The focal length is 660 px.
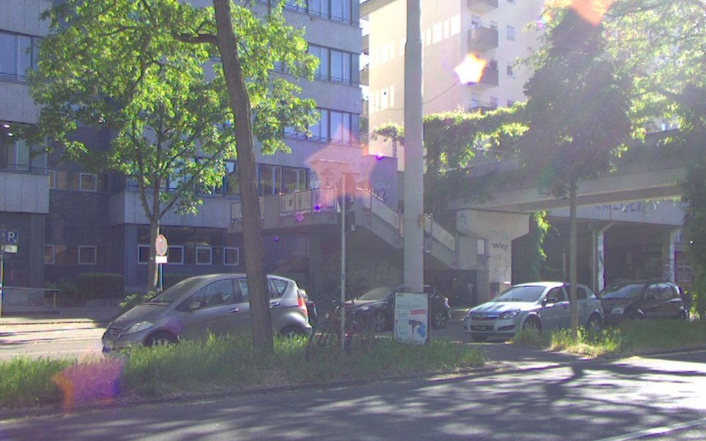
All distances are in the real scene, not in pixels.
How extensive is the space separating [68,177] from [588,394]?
110ft

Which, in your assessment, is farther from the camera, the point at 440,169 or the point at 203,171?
the point at 440,169

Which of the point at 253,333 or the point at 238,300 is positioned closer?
the point at 253,333

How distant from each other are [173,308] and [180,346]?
3.44 feet

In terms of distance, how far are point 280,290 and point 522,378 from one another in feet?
14.7

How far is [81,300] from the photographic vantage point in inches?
1105

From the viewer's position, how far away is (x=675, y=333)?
16398 mm

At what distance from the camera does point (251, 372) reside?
8.87 m

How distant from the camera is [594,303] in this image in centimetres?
1857

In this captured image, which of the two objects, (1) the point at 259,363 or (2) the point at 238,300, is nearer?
(1) the point at 259,363

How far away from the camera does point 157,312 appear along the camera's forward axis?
1065cm

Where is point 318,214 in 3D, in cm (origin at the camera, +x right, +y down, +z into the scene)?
(-128, -21, 2370)

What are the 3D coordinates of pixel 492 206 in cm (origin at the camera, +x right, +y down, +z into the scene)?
(638, -57, 3253)

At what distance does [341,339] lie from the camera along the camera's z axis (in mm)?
10302

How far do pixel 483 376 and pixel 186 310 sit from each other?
4847 millimetres

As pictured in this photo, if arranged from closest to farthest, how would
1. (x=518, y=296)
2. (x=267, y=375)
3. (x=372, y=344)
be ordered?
(x=267, y=375) → (x=372, y=344) → (x=518, y=296)

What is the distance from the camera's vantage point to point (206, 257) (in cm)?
3650

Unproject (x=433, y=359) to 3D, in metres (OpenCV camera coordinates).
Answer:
(1.28, 2.20, 11.04)

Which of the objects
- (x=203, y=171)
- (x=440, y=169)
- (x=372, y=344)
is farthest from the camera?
(x=440, y=169)

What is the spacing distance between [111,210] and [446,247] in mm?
17659

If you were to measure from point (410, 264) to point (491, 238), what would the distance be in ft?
69.4

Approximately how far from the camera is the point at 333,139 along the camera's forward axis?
42.4m

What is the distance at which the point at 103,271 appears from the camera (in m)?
28.4
